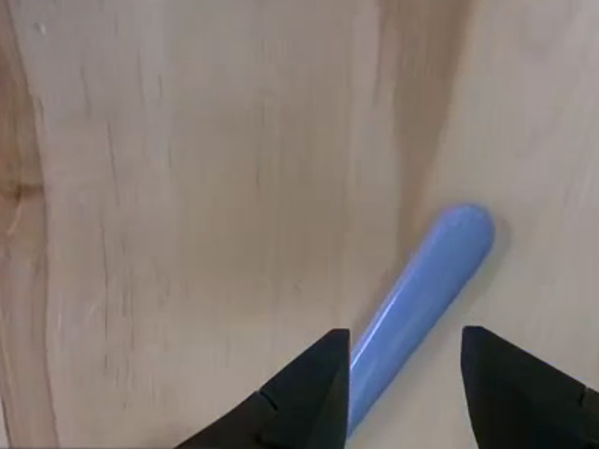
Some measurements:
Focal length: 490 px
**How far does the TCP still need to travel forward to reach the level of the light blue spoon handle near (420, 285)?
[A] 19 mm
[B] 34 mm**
B

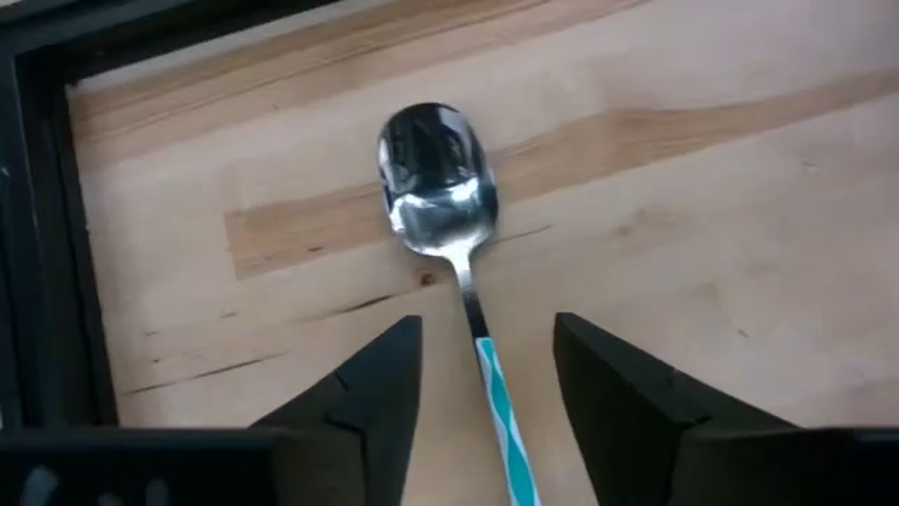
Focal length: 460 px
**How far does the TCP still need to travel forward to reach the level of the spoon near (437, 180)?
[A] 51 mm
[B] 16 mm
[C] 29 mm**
A

